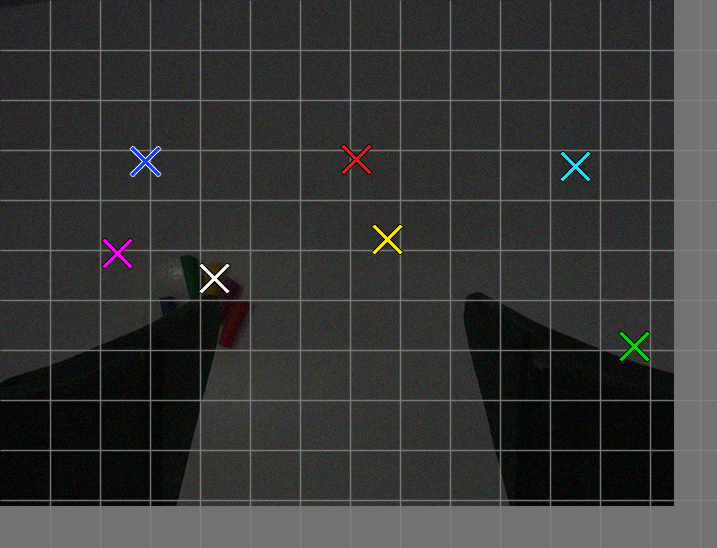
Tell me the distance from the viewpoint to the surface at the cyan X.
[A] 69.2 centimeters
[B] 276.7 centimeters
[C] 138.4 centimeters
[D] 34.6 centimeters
D
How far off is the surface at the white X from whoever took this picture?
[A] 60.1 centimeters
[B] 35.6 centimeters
B
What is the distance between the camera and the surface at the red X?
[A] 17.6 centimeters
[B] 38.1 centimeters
B
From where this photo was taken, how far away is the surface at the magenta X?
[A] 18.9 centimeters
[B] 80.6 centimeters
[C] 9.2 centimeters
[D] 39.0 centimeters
D
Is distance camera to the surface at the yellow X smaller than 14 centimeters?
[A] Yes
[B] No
B
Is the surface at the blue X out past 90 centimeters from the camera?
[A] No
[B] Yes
A
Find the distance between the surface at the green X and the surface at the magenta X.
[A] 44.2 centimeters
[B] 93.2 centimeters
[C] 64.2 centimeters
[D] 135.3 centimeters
A
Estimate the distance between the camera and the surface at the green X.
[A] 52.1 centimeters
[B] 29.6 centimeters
B
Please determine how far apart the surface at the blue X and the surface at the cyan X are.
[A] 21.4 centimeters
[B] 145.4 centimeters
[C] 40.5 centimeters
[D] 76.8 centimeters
C
